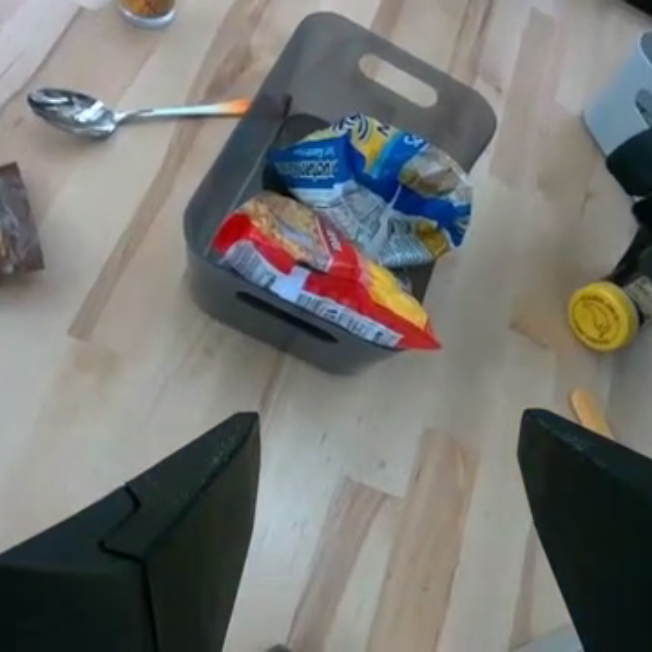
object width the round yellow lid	4.4 cm
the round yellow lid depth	40.9 cm
